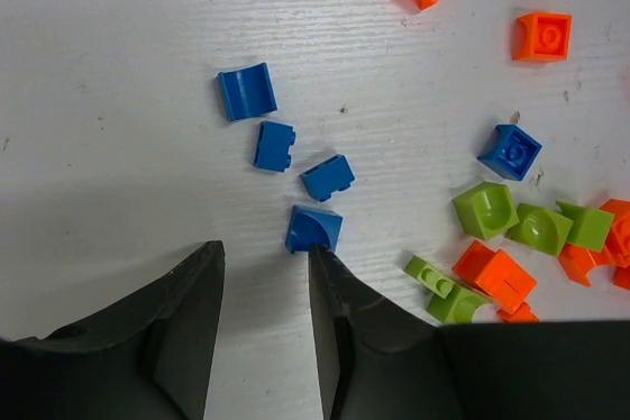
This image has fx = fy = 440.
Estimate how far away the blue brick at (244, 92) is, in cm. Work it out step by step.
Actual size ~ 1.6 cm
Edge pixels: (222, 98), (271, 87)
Size in pixels = sqrt((271 - 222)**2 + (98 - 87)**2) = 50 px
Depth = focal length * actual size / size in pixels = 440 * 1.6 / 50 = 14.1 cm
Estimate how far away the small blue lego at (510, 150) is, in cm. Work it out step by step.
Actual size ~ 1.8 cm
Edge pixels: (497, 172), (523, 130)
Size in pixels = sqrt((523 - 497)**2 + (172 - 130)**2) = 49 px
Depth = focal length * actual size / size in pixels = 440 * 1.8 / 49 = 16.2 cm
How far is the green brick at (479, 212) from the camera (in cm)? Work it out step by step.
Actual size ~ 1.9 cm
Edge pixels: (461, 220), (511, 200)
Size in pixels = sqrt((511 - 461)**2 + (220 - 200)**2) = 54 px
Depth = focal length * actual size / size in pixels = 440 * 1.9 / 54 = 15.5 cm
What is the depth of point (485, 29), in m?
0.16
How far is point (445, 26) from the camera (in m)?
0.16
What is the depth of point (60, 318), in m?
0.15
